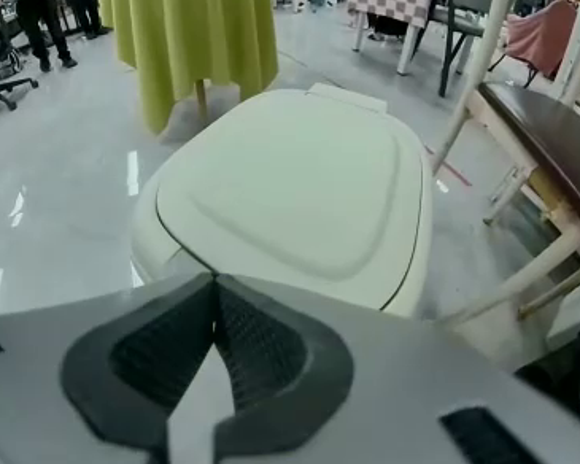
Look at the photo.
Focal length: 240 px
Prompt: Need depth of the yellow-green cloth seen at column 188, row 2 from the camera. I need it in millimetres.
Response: Around 429 millimetres

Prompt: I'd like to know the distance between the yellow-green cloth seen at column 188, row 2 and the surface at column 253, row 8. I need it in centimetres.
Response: Around 21.7 centimetres

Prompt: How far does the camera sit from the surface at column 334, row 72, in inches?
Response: Around 50.6 inches

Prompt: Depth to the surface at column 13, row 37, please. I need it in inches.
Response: Around 48.4 inches

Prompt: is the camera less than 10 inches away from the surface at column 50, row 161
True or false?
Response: False

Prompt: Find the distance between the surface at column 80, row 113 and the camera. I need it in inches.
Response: Around 32.4 inches

